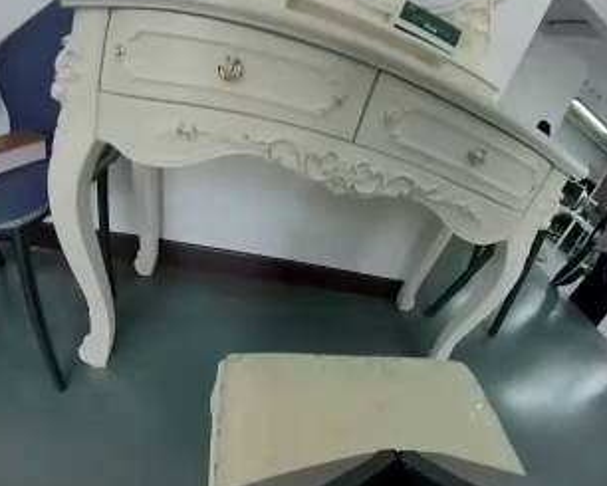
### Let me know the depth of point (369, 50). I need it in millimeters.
403 millimeters

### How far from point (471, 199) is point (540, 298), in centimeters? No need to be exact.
174 centimeters

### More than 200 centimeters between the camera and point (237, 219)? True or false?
False

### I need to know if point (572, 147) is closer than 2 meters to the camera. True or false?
False

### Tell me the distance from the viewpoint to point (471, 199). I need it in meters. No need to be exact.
0.51 meters

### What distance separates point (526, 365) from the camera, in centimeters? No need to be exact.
99 centimeters

